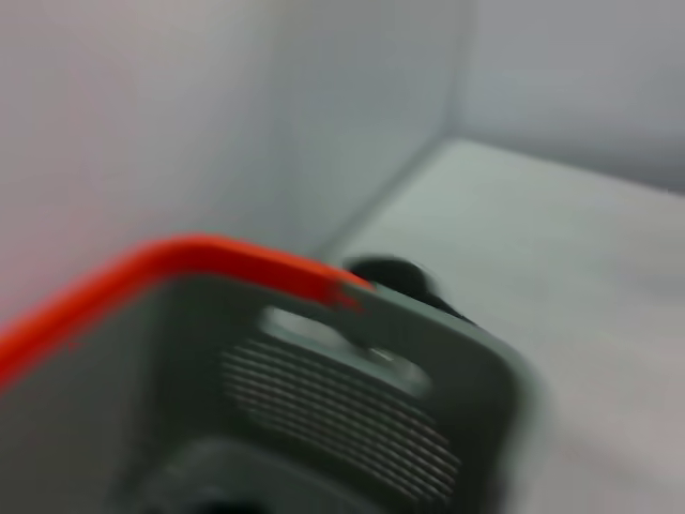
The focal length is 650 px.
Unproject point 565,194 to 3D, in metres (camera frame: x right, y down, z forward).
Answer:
(0.269, -0.078, 0.767)

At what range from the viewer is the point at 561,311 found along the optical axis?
24.19 inches

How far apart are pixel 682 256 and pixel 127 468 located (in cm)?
56.7

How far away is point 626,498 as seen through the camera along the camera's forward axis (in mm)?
466

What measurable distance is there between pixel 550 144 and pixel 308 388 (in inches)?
22.26

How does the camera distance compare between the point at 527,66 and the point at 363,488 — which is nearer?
the point at 363,488

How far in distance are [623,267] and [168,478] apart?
18.79 inches

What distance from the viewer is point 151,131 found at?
0.399m

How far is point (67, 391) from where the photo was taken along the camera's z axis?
0.369 meters

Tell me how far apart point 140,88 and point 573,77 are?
582mm

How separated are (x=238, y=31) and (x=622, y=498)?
41.8 centimetres

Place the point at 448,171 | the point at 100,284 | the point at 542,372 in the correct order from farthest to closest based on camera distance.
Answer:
the point at 448,171, the point at 542,372, the point at 100,284

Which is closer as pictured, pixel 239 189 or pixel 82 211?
pixel 82 211

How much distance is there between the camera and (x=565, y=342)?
0.584 metres

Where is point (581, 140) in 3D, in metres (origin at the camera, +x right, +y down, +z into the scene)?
(0.310, -0.152, 0.829)

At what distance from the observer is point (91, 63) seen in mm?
346

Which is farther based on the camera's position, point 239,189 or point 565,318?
point 565,318

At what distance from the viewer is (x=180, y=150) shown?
0.427 m

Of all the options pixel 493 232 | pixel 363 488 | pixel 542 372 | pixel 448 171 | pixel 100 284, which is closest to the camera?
pixel 100 284

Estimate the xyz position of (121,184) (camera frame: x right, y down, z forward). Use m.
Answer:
(-0.128, -0.046, 0.394)

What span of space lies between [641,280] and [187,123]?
0.468 metres

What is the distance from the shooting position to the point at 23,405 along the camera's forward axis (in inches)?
13.62

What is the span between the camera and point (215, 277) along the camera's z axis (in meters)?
0.405
